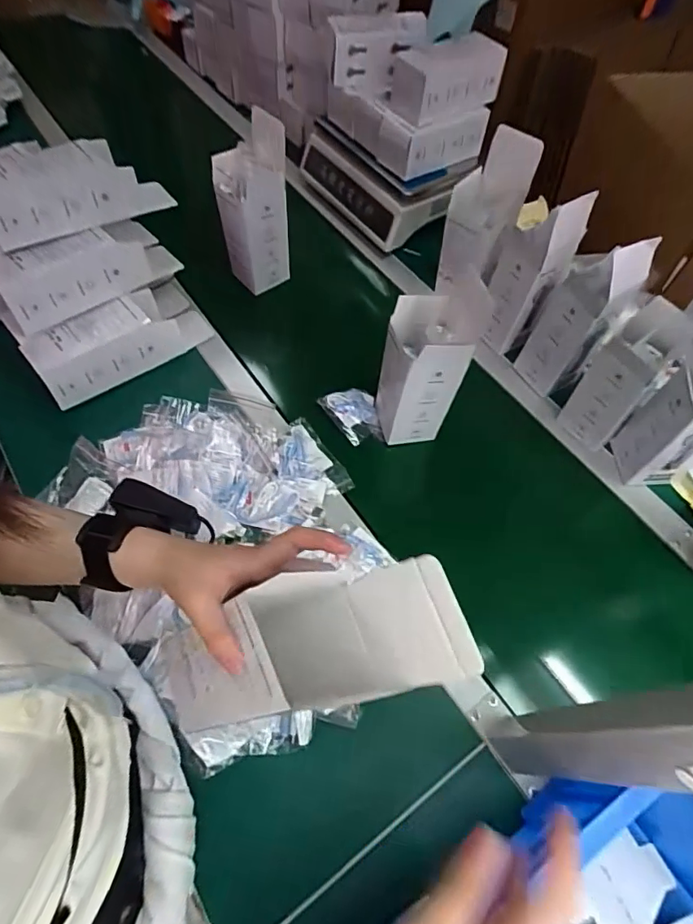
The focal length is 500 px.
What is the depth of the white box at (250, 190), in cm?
76.5
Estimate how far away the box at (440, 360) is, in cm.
63.1
